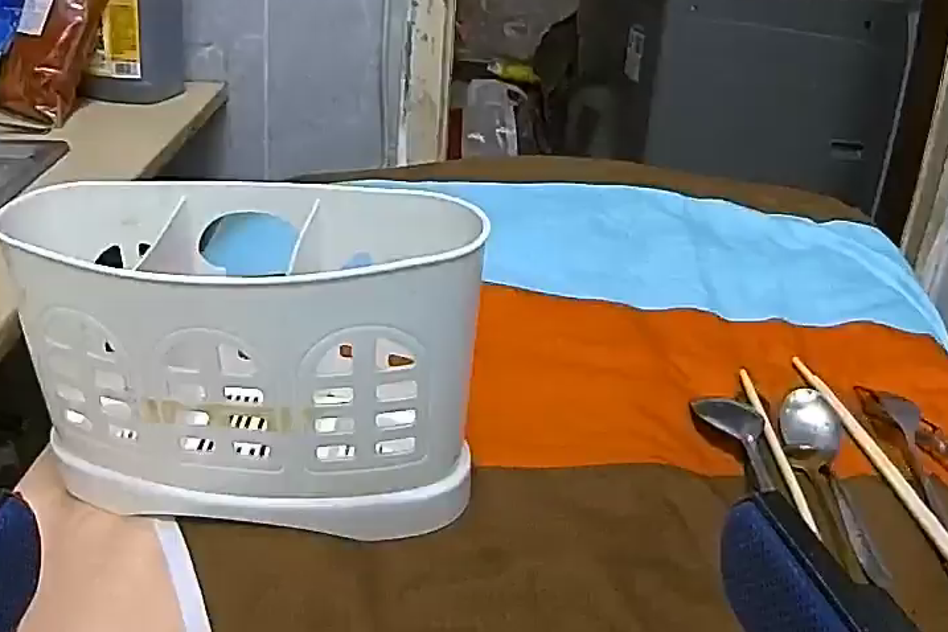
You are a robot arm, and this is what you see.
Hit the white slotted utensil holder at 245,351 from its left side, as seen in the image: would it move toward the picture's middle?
yes
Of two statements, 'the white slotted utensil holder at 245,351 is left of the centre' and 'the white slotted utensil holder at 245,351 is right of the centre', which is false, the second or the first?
the second
